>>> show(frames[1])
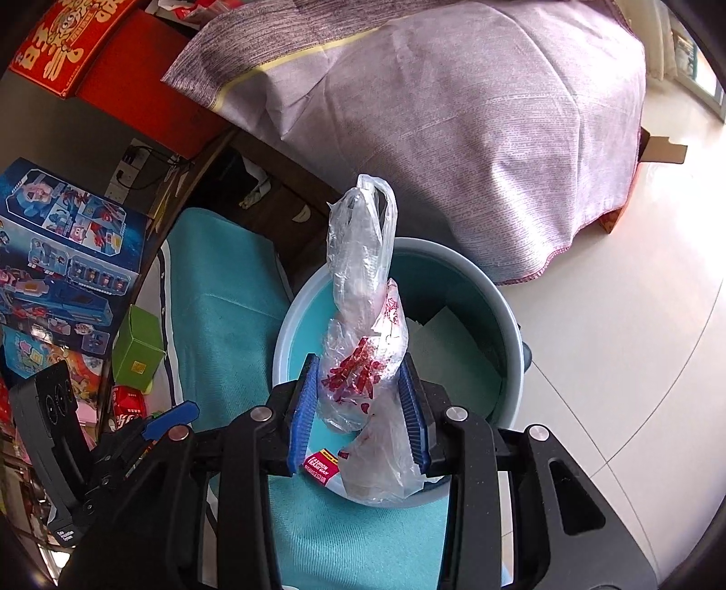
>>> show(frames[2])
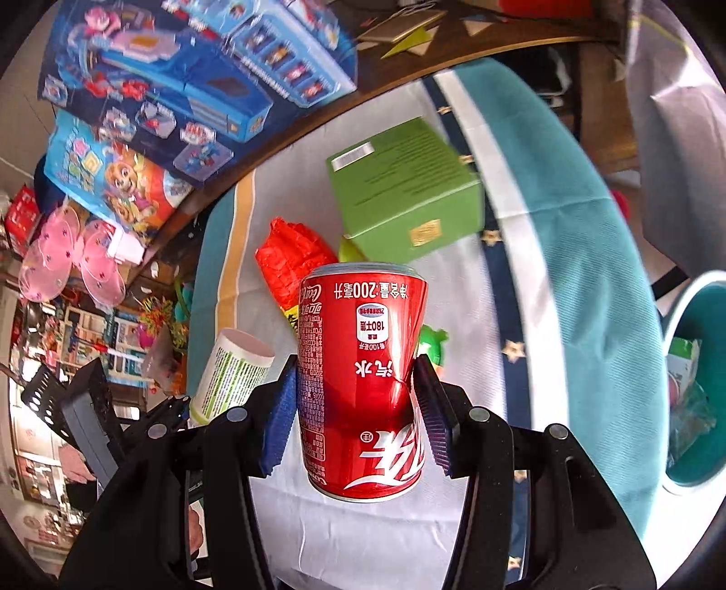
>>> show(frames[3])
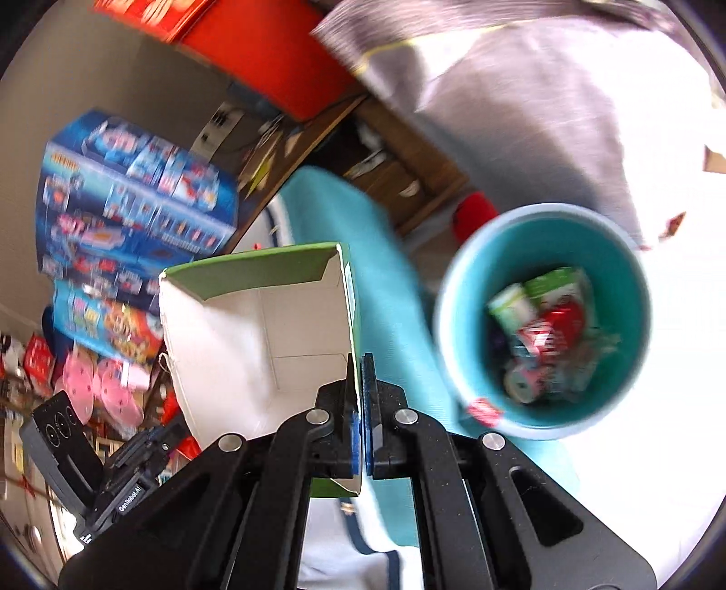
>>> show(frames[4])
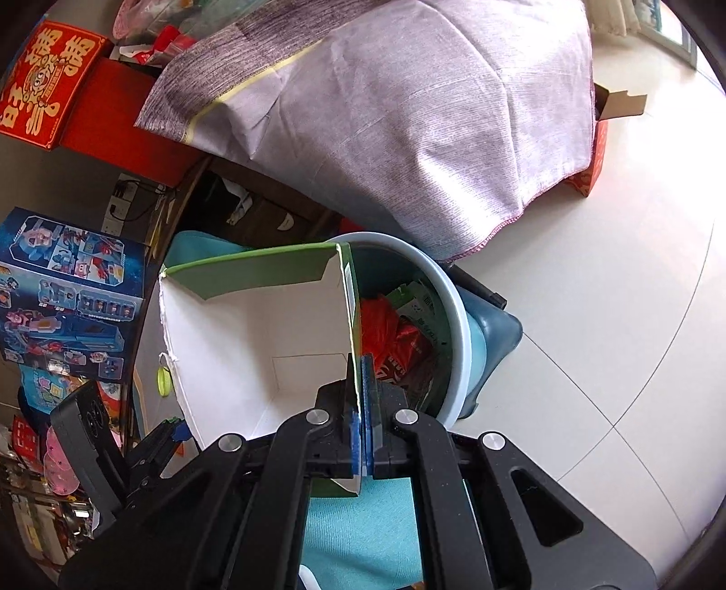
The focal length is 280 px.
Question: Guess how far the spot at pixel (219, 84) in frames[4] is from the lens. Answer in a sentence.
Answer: The distance from the camera to the spot at pixel (219, 84) in frames[4] is 28cm.

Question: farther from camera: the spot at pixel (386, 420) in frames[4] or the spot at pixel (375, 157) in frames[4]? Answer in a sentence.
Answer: For the spot at pixel (386, 420) in frames[4] versus the spot at pixel (375, 157) in frames[4], the deeper object is the spot at pixel (375, 157) in frames[4].

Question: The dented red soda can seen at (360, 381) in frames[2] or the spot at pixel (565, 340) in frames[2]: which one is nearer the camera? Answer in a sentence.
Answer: Between the dented red soda can seen at (360, 381) in frames[2] and the spot at pixel (565, 340) in frames[2], the one closer to the camera is the dented red soda can seen at (360, 381) in frames[2].

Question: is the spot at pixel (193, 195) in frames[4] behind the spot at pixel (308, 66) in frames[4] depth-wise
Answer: Yes

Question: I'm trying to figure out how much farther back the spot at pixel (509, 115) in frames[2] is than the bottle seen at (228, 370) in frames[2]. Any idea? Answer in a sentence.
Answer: The depth of the spot at pixel (509, 115) in frames[2] exceeds that of the bottle seen at (228, 370) in frames[2] by 3cm.

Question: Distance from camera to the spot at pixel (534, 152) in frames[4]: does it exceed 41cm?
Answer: No

